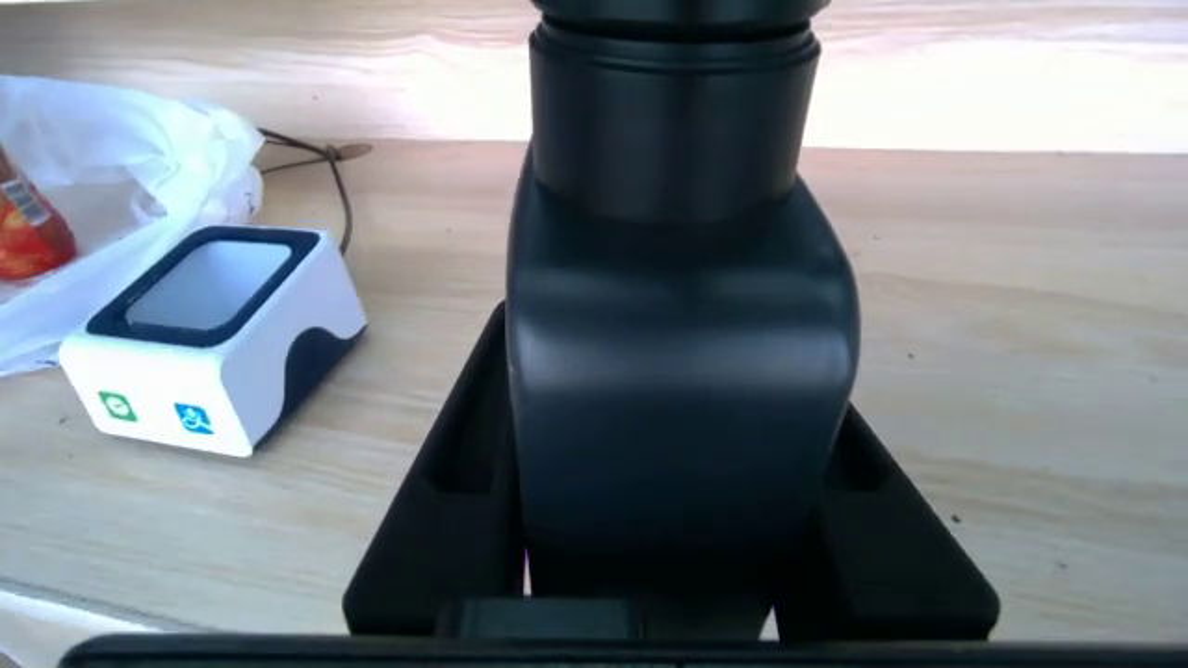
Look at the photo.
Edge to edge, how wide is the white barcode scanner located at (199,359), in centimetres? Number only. 14.1
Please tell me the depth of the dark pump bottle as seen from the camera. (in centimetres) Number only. 6.2
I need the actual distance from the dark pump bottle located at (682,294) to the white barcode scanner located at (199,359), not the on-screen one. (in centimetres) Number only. 27.3
